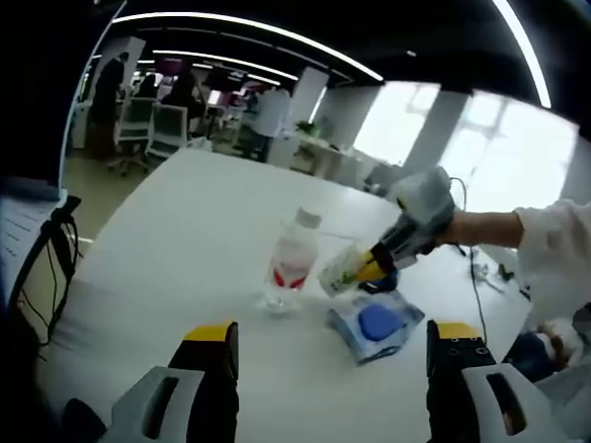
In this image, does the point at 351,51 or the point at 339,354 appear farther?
the point at 351,51

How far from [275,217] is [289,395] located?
46.6 cm

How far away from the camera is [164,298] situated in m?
0.266

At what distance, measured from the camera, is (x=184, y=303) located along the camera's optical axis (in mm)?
274

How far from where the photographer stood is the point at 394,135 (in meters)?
3.348

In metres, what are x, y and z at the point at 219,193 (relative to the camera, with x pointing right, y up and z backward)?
(-0.234, 0.085, -0.624)

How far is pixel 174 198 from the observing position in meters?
0.511

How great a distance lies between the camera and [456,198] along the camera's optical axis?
214.8 centimetres

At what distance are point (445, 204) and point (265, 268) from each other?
0.330 metres

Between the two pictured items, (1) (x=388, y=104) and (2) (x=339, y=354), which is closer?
(2) (x=339, y=354)

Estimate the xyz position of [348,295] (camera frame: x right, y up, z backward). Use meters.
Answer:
(0.107, -0.152, -0.412)

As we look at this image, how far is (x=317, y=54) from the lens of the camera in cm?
390.1

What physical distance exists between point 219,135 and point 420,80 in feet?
12.016

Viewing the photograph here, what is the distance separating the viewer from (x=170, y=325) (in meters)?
0.234

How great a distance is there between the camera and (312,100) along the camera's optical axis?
496.5 centimetres

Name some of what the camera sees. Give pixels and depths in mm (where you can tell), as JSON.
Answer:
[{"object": "blue packet", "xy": [374, 325], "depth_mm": 341}, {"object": "clear water bottle", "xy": [288, 266]}]

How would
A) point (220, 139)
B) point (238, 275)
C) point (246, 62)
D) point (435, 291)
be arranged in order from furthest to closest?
point (246, 62)
point (220, 139)
point (435, 291)
point (238, 275)

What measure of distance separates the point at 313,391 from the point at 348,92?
20.051 ft
